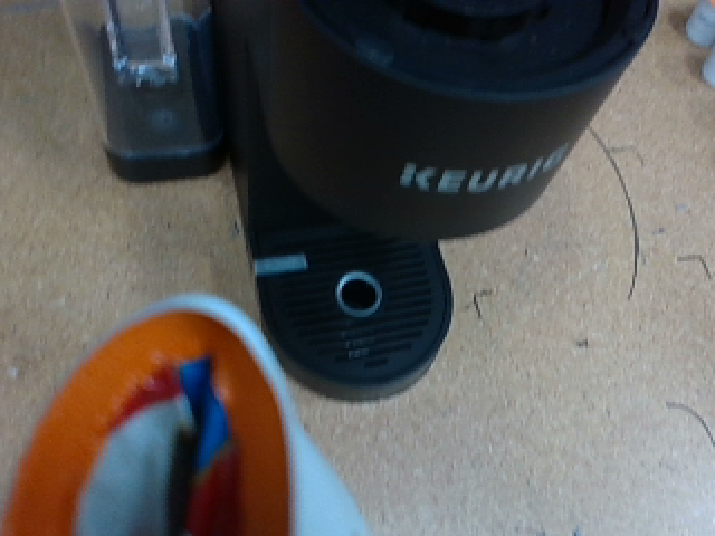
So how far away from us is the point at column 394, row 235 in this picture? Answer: Around 9.5 in.
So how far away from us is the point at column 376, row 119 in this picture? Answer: Around 7.7 in.
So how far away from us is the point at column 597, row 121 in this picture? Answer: Around 21.7 in.
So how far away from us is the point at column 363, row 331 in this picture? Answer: Around 16.0 in.
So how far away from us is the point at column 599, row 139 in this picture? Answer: Around 21.3 in.
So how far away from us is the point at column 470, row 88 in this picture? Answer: Around 7.1 in.
